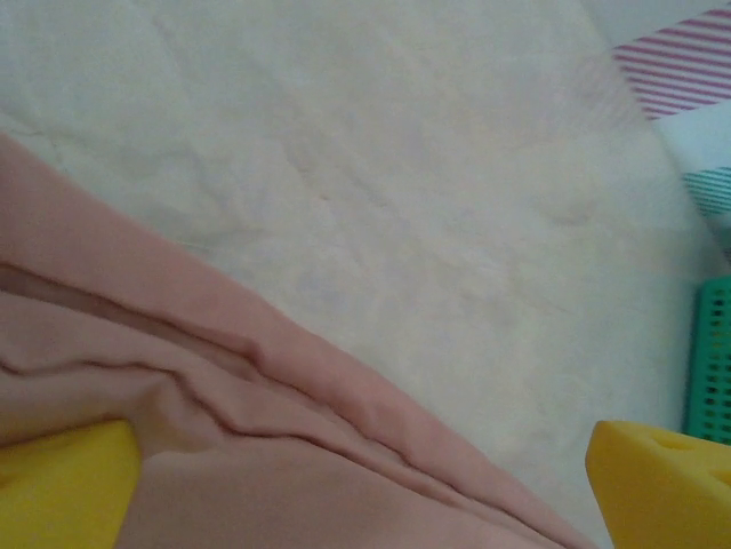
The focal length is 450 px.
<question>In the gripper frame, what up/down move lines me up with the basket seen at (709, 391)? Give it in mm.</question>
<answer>down 198 mm</answer>
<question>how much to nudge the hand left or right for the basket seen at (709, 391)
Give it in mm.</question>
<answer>right 318 mm</answer>
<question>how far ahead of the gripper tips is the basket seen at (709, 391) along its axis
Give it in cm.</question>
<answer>about 24.7 cm</answer>
